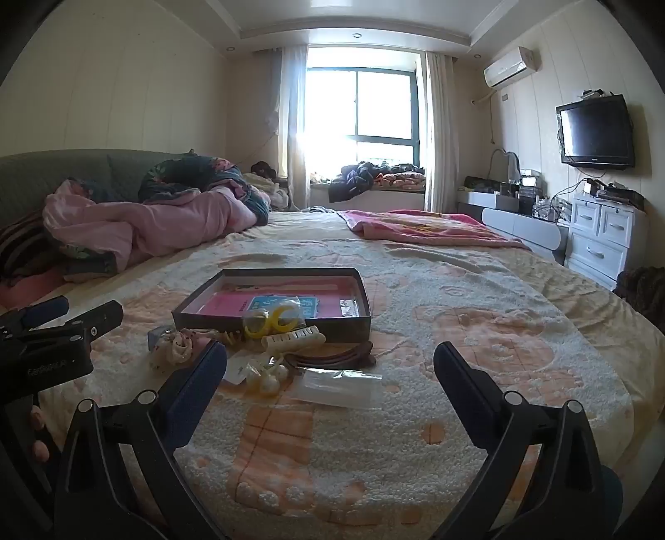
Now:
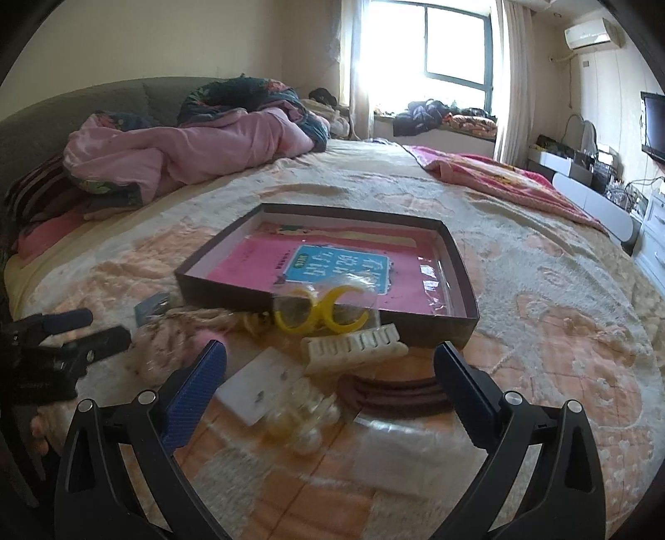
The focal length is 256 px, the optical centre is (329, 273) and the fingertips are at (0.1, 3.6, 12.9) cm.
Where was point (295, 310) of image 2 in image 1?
[256, 323]
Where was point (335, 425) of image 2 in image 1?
[287, 379]
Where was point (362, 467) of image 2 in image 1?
[304, 393]
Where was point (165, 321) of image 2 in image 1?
[177, 333]
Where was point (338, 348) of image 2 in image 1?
[283, 338]
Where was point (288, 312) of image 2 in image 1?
[252, 325]
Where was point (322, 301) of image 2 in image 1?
[271, 316]
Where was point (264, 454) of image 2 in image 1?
[246, 399]
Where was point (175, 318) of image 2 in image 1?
[183, 332]
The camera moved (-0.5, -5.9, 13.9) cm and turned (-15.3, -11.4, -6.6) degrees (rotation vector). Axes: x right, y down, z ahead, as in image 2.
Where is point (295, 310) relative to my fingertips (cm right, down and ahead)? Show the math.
Match in image 1: (256, 323)
Lens distortion: small
Corrected for the turn = (256, 323) rotated by (15.3, 11.4, 6.6) degrees = (308, 248)
Parallax in y = 248 - 310 = -62 px
Pixels from centre = 248 - 273 = -25 px
Depth = (focal length × move down - pixels from centre × move ahead) / parallax = (256 × (-5.9) - (-25) × 13.9) / (-62) = (-1510.4 - (-347.5)) / (-62) = -1162.9 / (-62) = 18.8 cm
Right of the camera ≈ -2.6 cm
Down from the camera ≈ 2.8 cm
Offset = (right, down, depth) - fingertips = (-2.6, 2.8, 18.8) - (0.1, 3.6, 12.9) = (-2.7, -0.8, 5.9) cm
Between the fingers? no
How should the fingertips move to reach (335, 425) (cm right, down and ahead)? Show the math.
Match in image 1: (287, 379)
Lens distortion: too large to triangulate
Estimated depth ≈ 14.6 cm
Right of the camera ≈ 0.4 cm
Down from the camera ≈ 10.0 cm
Offset = (right, down, depth) - fingertips = (0.4, 10.0, 14.6) - (0.1, 3.6, 12.9) = (0.3, 6.4, 1.7) cm
Between the fingers? no
